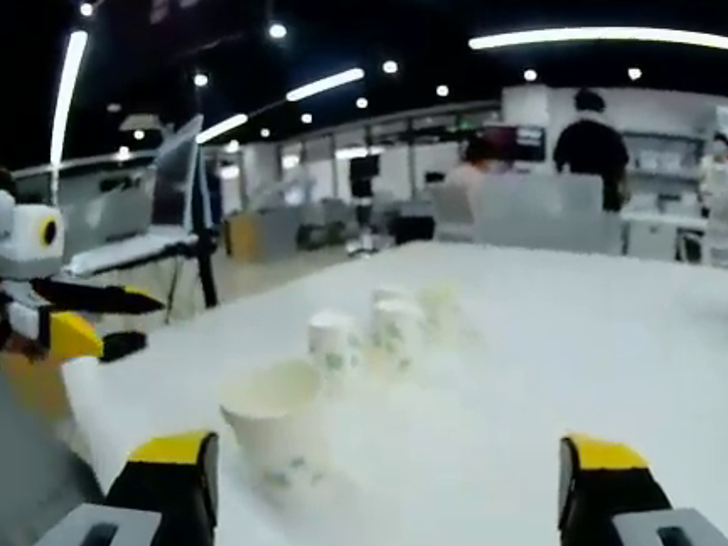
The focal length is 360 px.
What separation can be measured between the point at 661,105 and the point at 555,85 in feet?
5.145

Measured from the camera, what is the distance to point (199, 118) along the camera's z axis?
609 millimetres

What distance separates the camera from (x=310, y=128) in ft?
17.208

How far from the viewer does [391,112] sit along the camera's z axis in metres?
5.117

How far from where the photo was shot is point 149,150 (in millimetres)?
5050

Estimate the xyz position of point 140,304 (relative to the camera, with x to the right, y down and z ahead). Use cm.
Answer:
(-22.9, 3.0, 31.4)

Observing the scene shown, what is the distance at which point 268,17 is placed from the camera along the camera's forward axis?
1.737ft

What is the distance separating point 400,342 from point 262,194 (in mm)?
5290

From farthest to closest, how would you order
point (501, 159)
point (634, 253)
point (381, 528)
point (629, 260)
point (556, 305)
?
point (501, 159)
point (634, 253)
point (629, 260)
point (556, 305)
point (381, 528)

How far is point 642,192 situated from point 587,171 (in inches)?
99.98

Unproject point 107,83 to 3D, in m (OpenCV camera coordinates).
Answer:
(-0.632, -0.463, 0.609)

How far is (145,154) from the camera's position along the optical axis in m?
5.002

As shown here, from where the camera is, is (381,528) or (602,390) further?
(602,390)

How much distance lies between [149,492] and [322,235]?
17.553 feet

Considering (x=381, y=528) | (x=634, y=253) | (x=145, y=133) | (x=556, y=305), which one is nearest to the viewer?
(x=381, y=528)

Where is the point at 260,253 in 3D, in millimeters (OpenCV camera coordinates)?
(-1545, -292, 5174)

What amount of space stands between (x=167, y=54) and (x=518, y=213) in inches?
43.85

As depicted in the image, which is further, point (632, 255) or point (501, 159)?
point (501, 159)

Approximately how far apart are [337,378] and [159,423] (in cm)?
20.2

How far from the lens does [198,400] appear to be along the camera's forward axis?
359 mm

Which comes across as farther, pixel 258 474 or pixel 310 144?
pixel 310 144

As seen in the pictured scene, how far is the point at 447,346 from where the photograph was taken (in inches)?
17.94

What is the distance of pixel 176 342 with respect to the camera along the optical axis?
0.523 m
